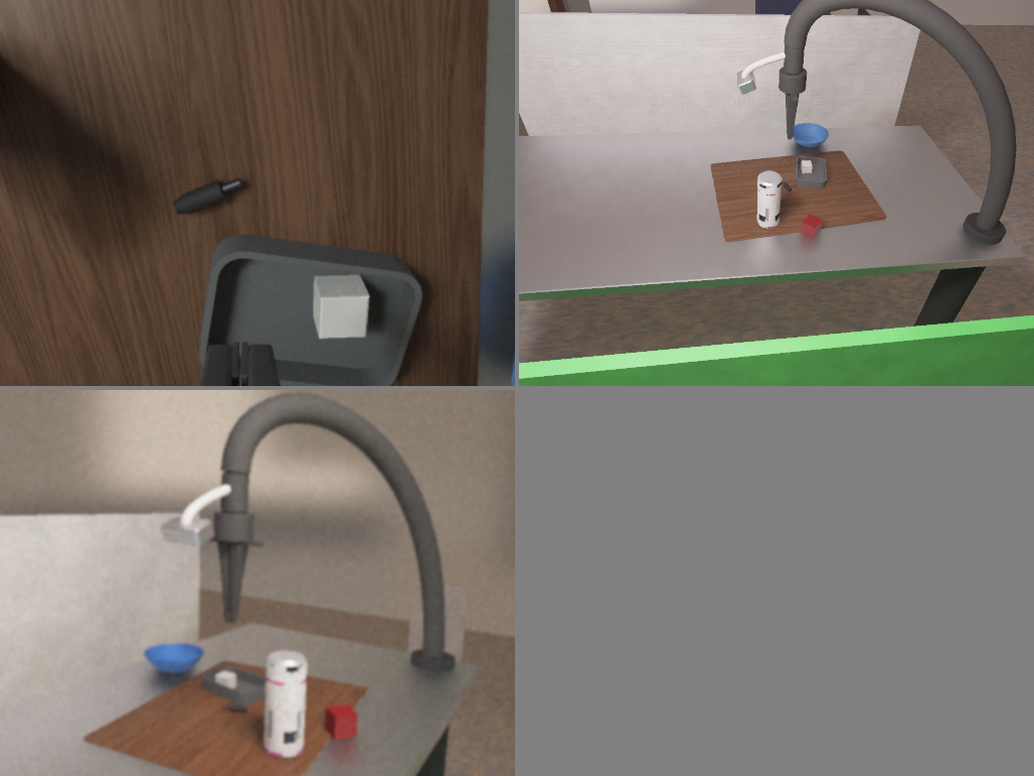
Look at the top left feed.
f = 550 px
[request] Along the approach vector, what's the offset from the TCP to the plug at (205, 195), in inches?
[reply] 5.3 in.
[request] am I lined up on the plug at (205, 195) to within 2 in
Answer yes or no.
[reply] Yes.
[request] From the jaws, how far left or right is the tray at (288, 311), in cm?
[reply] 2.6 cm to the right.
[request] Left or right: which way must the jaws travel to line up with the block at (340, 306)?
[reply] Right.
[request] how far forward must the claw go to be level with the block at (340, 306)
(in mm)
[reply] 120 mm.
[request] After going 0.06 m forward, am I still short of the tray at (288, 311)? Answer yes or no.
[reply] Yes.
